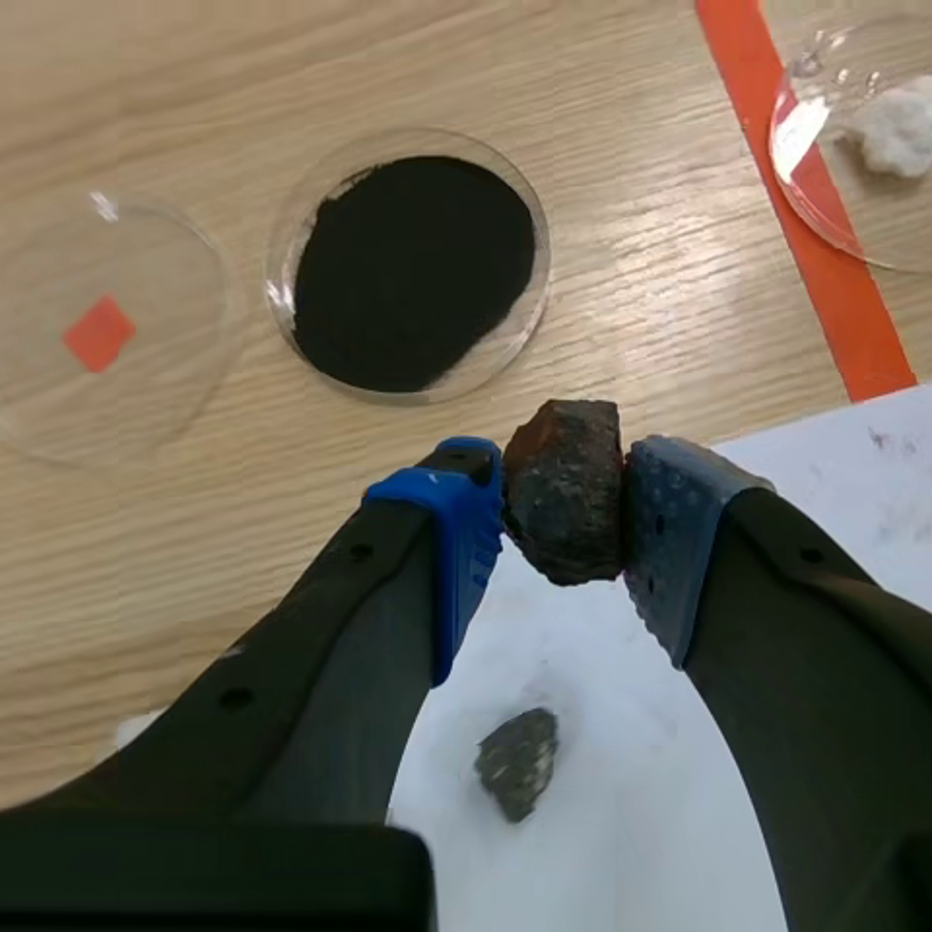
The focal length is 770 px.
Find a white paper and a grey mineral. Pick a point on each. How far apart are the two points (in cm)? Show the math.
White paper: at (929, 515), depth ≈ 21.3 cm
Grey mineral: at (519, 758), depth ≈ 19.2 cm
Offset across the image ≈ 13.0 cm
Depth offset = 21.3 - 19.2 = 2.1 cm
Straight-line distance = sqrt(offset across the image^2 + depth offset^2) = sqrt(13.0^2 + 2.1^2) = 13.2 cm
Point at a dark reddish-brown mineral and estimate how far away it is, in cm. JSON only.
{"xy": [565, 492], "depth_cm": 13.3}
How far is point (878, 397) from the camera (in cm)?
22.2
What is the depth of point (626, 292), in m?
0.24
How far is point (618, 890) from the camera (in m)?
0.20
